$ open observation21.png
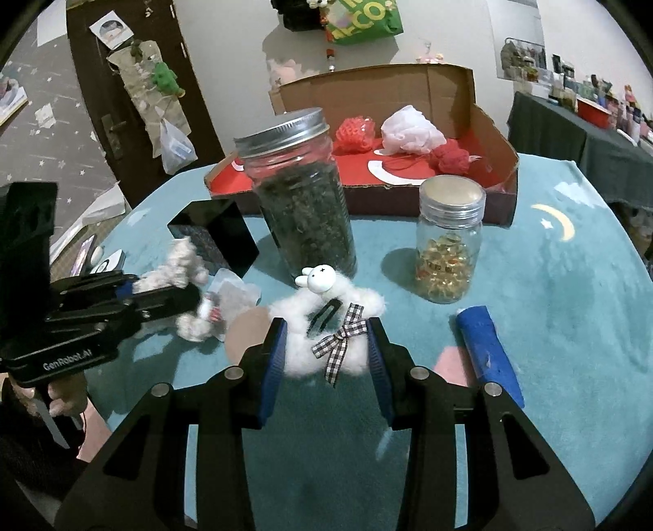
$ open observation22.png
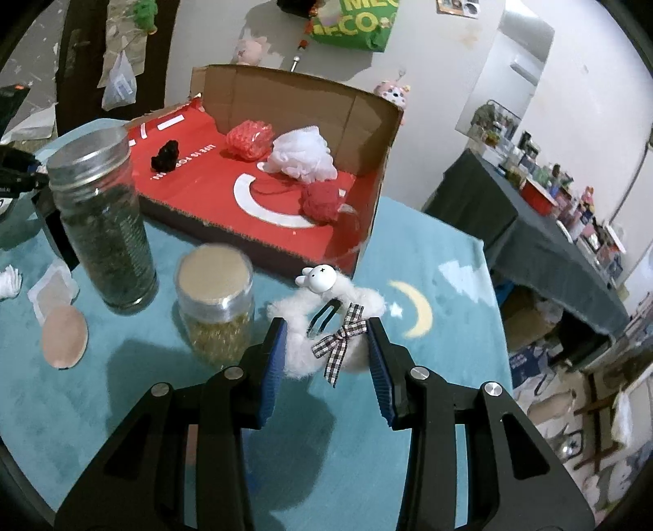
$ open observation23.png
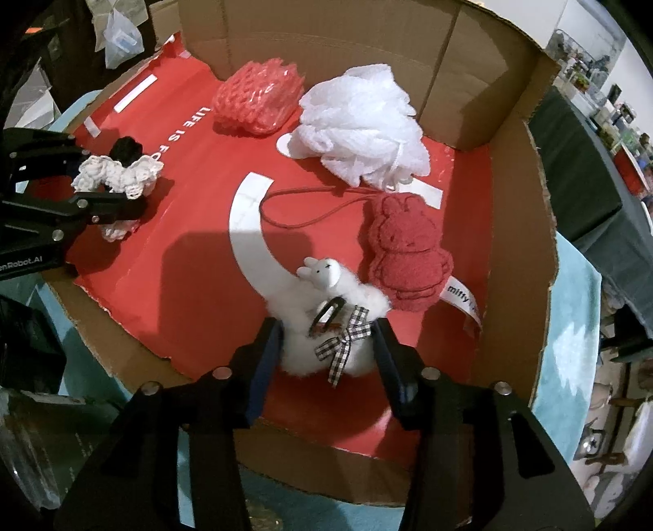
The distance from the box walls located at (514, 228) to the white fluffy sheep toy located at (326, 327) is eleven centimetres.
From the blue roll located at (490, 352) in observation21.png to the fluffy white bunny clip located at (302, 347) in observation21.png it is ten centimetres.
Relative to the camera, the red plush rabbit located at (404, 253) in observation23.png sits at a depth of twelve centimetres.
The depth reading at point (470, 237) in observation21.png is thirteen centimetres.
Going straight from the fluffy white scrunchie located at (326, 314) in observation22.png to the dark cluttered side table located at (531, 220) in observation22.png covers seventy-two centimetres.
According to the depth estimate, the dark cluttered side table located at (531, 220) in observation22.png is fifty-three centimetres from the camera.
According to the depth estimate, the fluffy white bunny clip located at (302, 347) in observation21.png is eleven centimetres from the camera.
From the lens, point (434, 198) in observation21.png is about twelve centimetres away.
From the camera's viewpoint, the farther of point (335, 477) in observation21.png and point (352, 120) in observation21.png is point (352, 120) in observation21.png.
